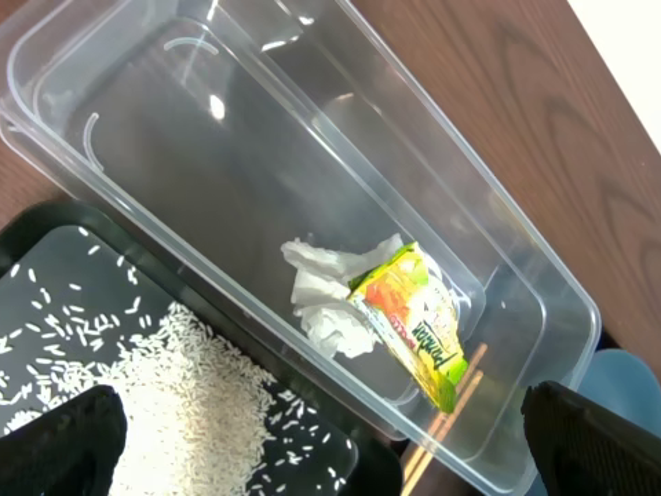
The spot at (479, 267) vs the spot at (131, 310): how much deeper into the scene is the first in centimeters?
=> 10.2 cm.
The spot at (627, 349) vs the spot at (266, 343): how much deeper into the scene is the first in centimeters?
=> 19.1 cm.
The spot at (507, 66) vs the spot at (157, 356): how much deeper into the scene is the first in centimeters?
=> 14.2 cm.
